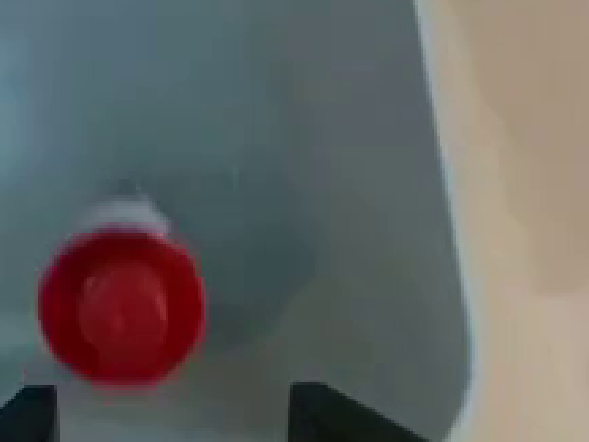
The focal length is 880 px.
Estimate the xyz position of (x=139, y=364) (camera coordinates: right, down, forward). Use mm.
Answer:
(-16, 15, 90)

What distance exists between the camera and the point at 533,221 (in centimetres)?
23.4

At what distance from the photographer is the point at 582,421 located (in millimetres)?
243

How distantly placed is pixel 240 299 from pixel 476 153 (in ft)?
0.220

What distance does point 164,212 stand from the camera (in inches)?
8.22

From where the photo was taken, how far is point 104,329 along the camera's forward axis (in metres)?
0.088

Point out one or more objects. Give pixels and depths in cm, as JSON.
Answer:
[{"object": "grey bin", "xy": [332, 126], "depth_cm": 18.8}, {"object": "red-capped marker", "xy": [120, 307], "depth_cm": 8.8}]

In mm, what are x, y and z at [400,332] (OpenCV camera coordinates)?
(19, 21, 171)

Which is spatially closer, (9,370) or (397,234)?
(397,234)

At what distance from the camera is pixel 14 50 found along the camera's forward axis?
198 millimetres

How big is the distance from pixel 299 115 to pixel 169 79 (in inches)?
1.24

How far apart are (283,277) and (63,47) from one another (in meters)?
0.074

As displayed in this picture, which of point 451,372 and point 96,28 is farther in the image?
point 96,28

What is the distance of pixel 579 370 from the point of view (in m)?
0.241

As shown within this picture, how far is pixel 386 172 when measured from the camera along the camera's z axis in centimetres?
16.3

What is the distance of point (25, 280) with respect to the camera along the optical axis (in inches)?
8.08
